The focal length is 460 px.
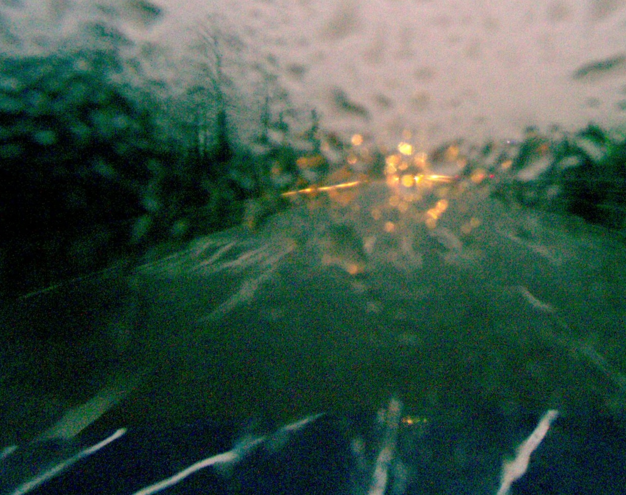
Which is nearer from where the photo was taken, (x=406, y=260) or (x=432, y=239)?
(x=406, y=260)

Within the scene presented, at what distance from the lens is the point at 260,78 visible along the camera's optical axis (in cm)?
6247

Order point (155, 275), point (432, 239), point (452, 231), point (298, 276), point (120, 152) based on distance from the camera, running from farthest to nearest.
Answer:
1. point (120, 152)
2. point (452, 231)
3. point (432, 239)
4. point (155, 275)
5. point (298, 276)

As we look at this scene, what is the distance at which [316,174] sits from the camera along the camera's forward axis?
72447 millimetres

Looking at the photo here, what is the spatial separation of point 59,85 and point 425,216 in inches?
474

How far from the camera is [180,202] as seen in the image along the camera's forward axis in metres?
29.7

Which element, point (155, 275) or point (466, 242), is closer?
point (155, 275)

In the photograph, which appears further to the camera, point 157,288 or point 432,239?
point 432,239

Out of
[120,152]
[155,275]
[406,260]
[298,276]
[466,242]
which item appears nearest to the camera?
[298,276]

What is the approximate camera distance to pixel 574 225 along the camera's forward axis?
481 inches

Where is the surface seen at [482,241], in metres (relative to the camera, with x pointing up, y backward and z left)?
(0.11, -10.42, -4.00)

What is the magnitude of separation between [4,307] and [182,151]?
54.3 meters

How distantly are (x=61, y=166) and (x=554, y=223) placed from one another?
14.0m

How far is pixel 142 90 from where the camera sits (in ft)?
140

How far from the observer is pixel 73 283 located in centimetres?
929

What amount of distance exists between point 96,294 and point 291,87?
194 ft

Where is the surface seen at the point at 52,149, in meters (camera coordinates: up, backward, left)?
(2.79, -13.96, 6.94)

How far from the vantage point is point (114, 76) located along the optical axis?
13258mm

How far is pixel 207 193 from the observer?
123ft

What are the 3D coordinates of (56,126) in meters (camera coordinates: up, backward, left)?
(3.42, -13.85, 6.86)

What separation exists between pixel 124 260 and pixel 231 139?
4213cm

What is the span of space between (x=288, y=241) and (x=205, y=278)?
424 centimetres

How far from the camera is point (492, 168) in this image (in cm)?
6637
